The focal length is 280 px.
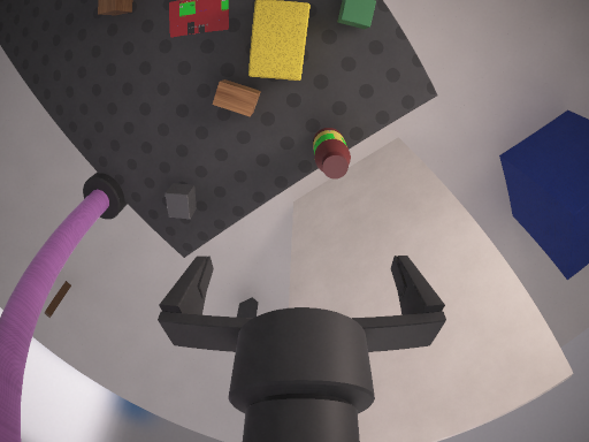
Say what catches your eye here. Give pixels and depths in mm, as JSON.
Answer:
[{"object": "block", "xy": [236, 97], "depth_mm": 338}, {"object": "sponge", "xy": [278, 39], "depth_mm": 290}, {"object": "cube", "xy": [357, 13], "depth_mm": 268}, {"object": "card", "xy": [198, 16], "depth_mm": 297}, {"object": "bottle", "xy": [331, 153], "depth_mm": 318}]

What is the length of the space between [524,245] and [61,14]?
2.28 meters

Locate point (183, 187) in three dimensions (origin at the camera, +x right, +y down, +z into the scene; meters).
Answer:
(-0.179, -0.055, 0.431)

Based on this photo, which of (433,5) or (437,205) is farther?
(433,5)

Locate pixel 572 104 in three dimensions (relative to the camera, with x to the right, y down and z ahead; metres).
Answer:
(1.501, -0.631, 0.909)

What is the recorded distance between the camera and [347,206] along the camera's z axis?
98.4cm

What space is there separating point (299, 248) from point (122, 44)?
0.81 meters

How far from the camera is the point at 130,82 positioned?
344 millimetres

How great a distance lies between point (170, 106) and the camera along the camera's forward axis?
14.53 inches

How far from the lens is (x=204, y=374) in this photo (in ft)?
7.75

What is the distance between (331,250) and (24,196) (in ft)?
6.58

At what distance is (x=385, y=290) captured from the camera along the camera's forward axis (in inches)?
24.44

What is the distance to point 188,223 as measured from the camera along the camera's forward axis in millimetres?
484

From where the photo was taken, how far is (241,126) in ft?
1.27

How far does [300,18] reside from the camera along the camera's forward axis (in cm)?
27.5

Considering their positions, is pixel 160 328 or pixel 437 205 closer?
pixel 437 205

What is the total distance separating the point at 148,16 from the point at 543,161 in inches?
56.84

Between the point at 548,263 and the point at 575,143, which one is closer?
the point at 575,143
